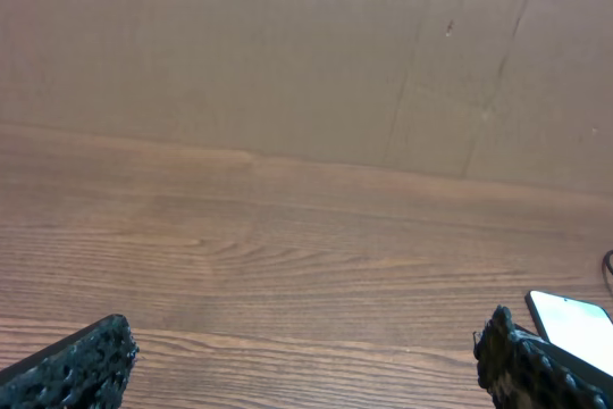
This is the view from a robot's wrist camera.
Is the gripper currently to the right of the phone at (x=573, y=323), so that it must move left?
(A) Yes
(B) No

(B)

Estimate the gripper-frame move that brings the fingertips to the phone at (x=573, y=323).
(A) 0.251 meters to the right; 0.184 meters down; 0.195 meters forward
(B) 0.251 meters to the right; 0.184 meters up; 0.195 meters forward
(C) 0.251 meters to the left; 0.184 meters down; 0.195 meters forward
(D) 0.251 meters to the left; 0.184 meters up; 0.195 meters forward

(A)

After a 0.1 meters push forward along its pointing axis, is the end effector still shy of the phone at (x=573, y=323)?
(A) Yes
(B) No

(A)

